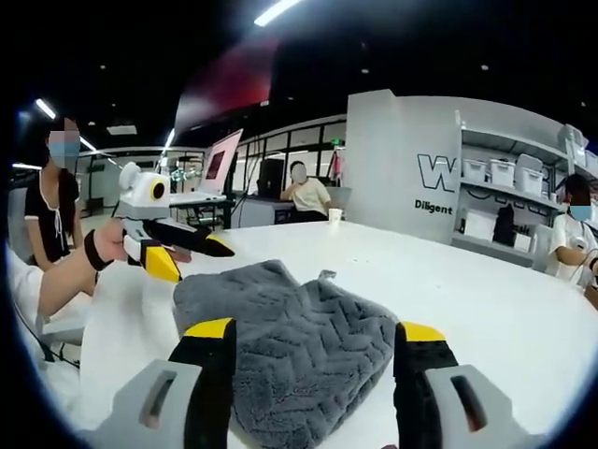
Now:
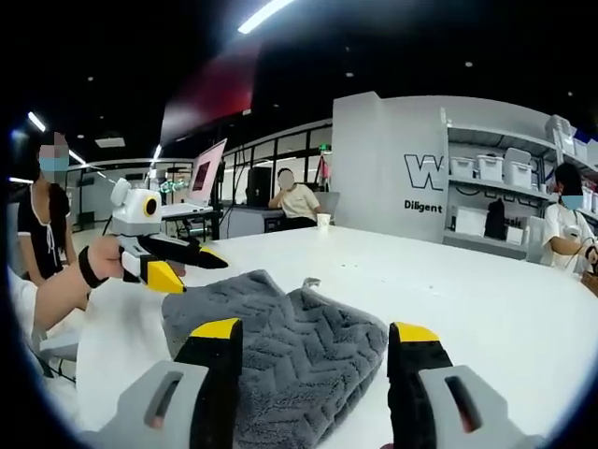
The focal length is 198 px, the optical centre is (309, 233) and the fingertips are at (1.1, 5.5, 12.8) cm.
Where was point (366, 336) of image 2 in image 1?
[380, 329]
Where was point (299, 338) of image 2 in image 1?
[315, 327]
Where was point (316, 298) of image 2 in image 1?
[333, 290]
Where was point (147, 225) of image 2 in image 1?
[153, 209]
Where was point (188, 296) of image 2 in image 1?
[200, 282]
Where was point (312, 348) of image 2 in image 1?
[328, 338]
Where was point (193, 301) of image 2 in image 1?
[207, 288]
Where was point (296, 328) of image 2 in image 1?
[313, 318]
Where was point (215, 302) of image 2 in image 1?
[229, 290]
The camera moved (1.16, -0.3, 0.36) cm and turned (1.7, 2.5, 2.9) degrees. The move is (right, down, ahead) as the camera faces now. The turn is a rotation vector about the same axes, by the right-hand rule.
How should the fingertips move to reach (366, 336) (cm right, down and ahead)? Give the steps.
Match in image 1: (380, 329)
Lens distortion: too large to triangulate
Depth by eye ≈ 15.2 cm
Right of the camera ≈ 5.0 cm
Down from the camera ≈ 9.1 cm
From the fingertips = (right, down, depth) - fingertips = (5.0, 9.1, 15.2) - (1.1, 5.5, 12.8) = (3.9, 3.6, 2.4) cm
Between the fingers? no
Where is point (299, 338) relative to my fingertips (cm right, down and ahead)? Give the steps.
Match in image 1: (315, 327)
Lens distortion: too large to triangulate
Depth by eye ≈ 14.9 cm
Right of the camera ≈ -0.9 cm
Down from the camera ≈ 8.7 cm
From the fingertips = (right, down, depth) - fingertips = (-0.9, 8.7, 14.9) - (1.1, 5.5, 12.8) = (-2.0, 3.2, 2.1) cm
Between the fingers? no
